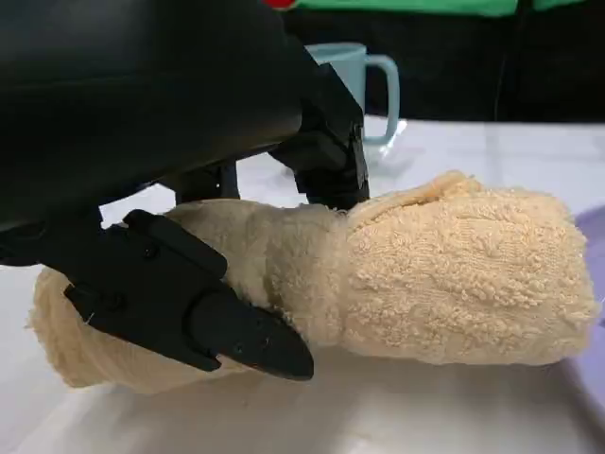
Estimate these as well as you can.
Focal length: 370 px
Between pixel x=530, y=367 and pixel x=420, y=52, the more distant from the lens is pixel x=420, y=52.
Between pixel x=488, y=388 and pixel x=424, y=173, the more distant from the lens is pixel x=424, y=173.
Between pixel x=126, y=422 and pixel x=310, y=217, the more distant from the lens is pixel x=126, y=422.
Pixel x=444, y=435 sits 13.0 centimeters from the camera.
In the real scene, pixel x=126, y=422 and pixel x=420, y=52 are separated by 77.7 centimeters, point to point.
